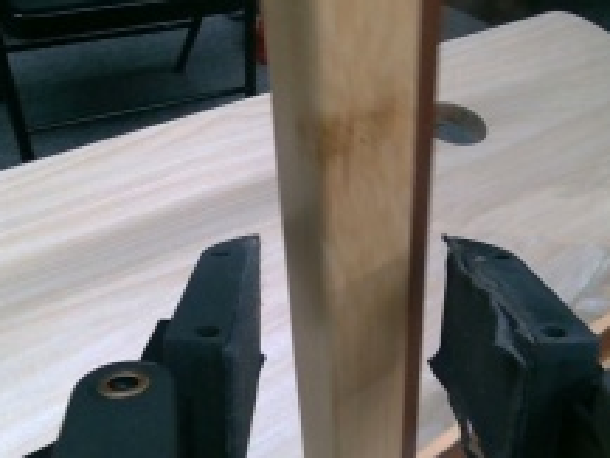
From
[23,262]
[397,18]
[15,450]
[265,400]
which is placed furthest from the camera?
[23,262]

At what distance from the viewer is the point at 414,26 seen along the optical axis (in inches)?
3.35

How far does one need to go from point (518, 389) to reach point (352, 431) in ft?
0.191

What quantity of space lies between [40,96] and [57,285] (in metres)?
1.239

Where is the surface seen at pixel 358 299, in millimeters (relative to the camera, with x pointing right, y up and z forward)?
(9, -12, 100)

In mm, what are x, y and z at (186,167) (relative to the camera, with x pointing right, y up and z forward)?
(-69, 36, 358)

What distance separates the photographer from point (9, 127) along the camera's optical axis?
1303 mm

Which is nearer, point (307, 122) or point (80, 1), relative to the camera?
point (307, 122)

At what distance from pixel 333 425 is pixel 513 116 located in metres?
0.071

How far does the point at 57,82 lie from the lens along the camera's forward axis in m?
1.425

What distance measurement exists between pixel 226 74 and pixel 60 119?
0.419 metres

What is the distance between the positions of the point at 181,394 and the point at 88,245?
0.801 feet

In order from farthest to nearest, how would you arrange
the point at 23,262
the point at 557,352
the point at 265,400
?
1. the point at 23,262
2. the point at 265,400
3. the point at 557,352

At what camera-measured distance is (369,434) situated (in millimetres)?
119

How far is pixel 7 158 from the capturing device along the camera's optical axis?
1241mm

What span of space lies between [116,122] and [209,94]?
239 millimetres

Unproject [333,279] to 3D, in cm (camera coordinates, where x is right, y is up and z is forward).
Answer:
(0.4, -0.8, 9.6)

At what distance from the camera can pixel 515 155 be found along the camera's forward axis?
0.131m

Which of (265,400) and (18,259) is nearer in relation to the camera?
(265,400)

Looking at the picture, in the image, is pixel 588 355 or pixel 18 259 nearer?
pixel 588 355

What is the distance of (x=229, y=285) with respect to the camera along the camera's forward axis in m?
0.096

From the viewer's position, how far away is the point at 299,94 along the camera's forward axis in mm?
83

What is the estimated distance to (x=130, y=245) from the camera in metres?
0.311
